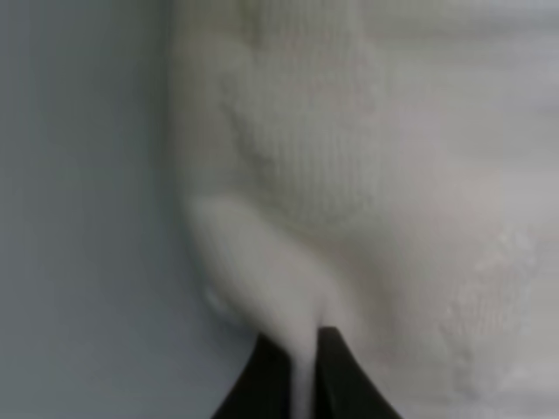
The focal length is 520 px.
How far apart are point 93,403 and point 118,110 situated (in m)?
0.077

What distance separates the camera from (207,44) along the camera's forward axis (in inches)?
4.75

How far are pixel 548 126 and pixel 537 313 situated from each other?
46 millimetres

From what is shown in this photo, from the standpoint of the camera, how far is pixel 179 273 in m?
0.133

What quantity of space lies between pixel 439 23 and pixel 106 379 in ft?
0.395

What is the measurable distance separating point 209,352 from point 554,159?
98mm

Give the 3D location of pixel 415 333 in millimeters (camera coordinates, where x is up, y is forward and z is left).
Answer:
(-30, 133, -34)

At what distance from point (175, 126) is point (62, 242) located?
0.041 meters

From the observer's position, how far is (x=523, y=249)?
0.130 m

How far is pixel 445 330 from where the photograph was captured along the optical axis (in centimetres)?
13.3

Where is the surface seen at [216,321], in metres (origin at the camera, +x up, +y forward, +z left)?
(-0.028, 0.136, 0.016)

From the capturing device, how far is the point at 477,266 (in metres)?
0.130

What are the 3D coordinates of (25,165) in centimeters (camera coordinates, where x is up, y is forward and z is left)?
(1.2, 12.8, 6.1)

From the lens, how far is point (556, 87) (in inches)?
4.90

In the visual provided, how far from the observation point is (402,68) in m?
0.123

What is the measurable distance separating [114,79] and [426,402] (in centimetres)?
11.2

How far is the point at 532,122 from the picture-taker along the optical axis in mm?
126

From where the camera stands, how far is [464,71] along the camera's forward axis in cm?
12.4
